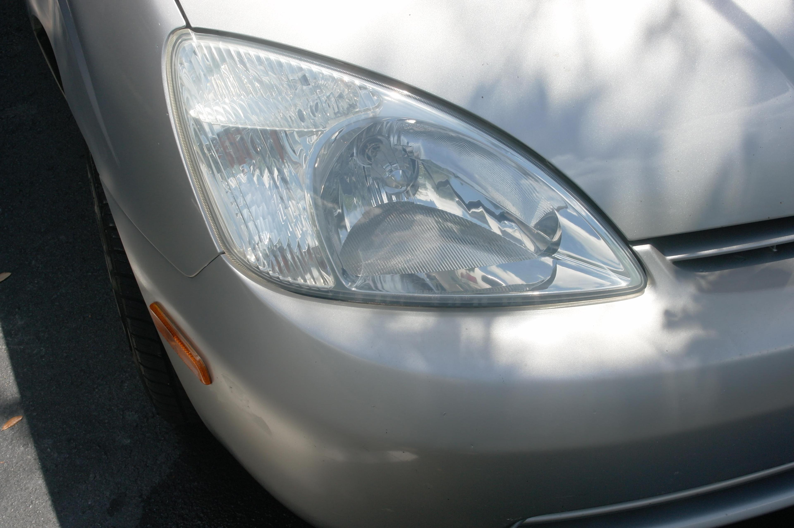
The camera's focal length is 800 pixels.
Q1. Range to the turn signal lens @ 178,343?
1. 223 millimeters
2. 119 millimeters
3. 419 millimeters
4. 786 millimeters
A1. 4

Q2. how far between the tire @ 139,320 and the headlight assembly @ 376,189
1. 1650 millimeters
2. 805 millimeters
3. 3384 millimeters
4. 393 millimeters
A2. 4

